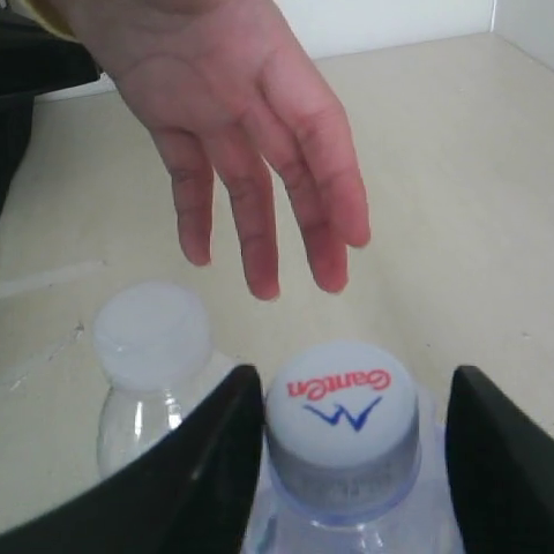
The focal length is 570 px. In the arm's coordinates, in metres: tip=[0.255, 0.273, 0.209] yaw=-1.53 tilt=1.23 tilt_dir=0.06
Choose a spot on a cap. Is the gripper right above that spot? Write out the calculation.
Cap: pixel (342, 421)
Going straight down, the gripper lands at: (359, 405)
Gap right in the picture ~ -0.003 m
Gap up in the picture ~ -0.007 m
Picture right, in the arm's axes = (cos(yaw), sin(yaw)) = (cos(-1.53), sin(-1.53)) = (0.041, -0.999)
Picture up, in the arm's axes = (-sin(yaw), cos(yaw)) = (0.999, 0.041)
Move = gap right * picture right + gap up * picture up = -0.003 * (0.041, -0.999) + (-0.007) * (0.999, 0.041) = (-0.007, 0.003) m
Target = tip + move = (0.255, 0.273) + (-0.007, 0.003) = (0.248, 0.276) m
Length of the move = sqrt((-0.007)**2 + 0.003**2) = 0.008 m
Lined up (within 0.02 m)? 0.008 < 0.02, so yes
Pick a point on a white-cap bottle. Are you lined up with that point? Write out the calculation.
White-cap bottle: pixel (150, 335)
Going straight down, the gripper lands at: (359, 405)
Gap right in the picture ~ -0.062 m
Gap up in the picture ~ 0.041 m
Picture right, in the arm's axes = (cos(yaw), sin(yaw)) = (cos(-1.53), sin(-1.53)) = (0.041, -0.999)
Picture up, in the arm's axes = (-sin(yaw), cos(yaw)) = (0.999, 0.041)
Move = gap right * picture right + gap up * picture up = -0.062 * (0.041, -0.999) + 0.041 * (0.999, 0.041) = (0.038, 0.064) m
Target = tip + move = (0.255, 0.273) + (0.038, 0.064) = (0.293, 0.337) m
Length of the move = sqrt(0.038**2 + 0.064**2) = 0.074 m
Lined up (within 0.02 m)? 0.074 >= 0.02, so no
